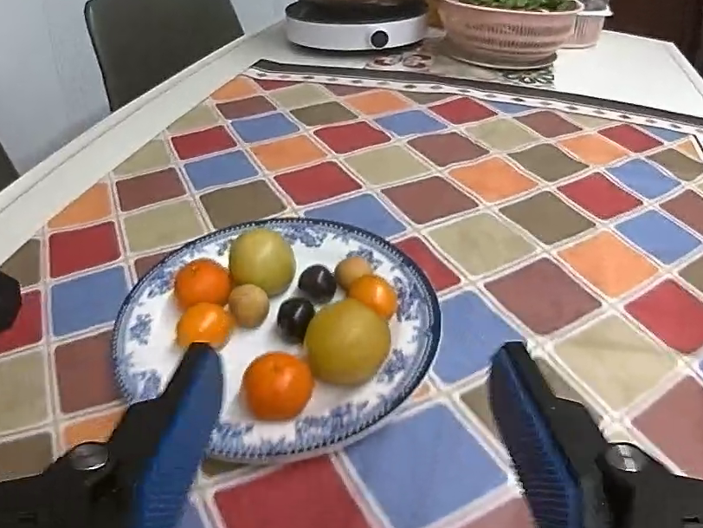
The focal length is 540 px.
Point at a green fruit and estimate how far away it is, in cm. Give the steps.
Location: (345, 340)
Endpoints: (319, 380), (370, 309)
Size in pixels = sqrt((370 - 319)**2 + (380 - 309)**2) = 87 px
Physical size ~ 5.0 cm
Depth = focal length * physical size / size in pixels = 540 * 5.0 / 87 = 31.0 cm
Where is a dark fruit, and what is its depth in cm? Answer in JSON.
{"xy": [316, 282], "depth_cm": 36.0}
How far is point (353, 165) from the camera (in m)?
0.54
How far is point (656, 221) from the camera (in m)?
0.44
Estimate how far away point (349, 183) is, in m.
0.51
